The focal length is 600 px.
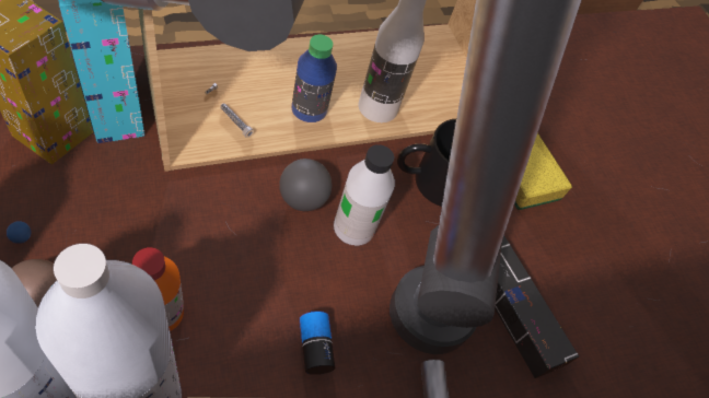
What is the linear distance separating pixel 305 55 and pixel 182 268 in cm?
31.3

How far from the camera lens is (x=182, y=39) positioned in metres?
2.024

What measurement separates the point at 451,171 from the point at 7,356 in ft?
1.183

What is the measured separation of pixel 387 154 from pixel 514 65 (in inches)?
11.41

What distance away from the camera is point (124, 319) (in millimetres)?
388

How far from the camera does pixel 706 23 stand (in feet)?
3.822

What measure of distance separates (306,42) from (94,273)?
65.7cm

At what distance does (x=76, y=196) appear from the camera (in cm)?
72.3

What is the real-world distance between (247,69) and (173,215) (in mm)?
268

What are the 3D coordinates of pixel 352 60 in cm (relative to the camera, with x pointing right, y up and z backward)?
(-0.3, 21.5, -93.1)

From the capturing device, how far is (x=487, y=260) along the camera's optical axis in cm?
56.4

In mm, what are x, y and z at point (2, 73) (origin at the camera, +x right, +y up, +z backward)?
(-382, 136, -628)

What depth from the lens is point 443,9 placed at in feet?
7.755

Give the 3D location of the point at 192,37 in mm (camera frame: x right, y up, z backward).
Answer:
(-561, 557, -2038)

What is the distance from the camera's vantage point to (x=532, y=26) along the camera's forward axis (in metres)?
0.348

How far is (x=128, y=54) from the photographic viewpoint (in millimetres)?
668

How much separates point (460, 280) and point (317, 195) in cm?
22.0

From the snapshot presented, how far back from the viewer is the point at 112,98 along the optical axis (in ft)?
2.346
